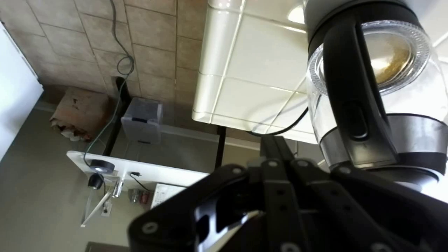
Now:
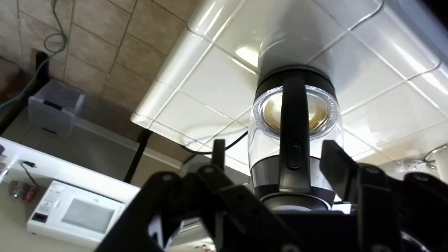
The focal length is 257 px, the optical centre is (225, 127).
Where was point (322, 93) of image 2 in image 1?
[395, 25]
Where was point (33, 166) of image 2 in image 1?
[139, 174]
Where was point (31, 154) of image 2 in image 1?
[134, 165]
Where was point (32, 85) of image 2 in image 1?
[119, 107]
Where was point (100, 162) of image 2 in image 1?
[191, 159]
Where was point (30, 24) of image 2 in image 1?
[103, 56]
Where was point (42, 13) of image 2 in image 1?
[108, 44]
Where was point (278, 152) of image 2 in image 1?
hidden
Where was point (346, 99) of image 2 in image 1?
[438, 22]
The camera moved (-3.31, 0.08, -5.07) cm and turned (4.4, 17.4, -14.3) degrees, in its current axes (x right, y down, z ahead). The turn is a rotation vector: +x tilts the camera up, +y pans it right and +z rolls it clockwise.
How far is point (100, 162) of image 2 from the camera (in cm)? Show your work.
Match in image 1: (191, 159)
Lens distortion: small
With the camera's turn undone = (191, 159) rotated by (-4.4, -17.4, 14.3) degrees = (95, 162)
Disparity in x = 95 − 100 = -5 px, too small to triangulate
Depth ≈ 238.1 cm
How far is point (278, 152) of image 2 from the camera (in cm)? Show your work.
Match in image 1: hidden, so can't triangulate
Depth ≈ 38.1 cm
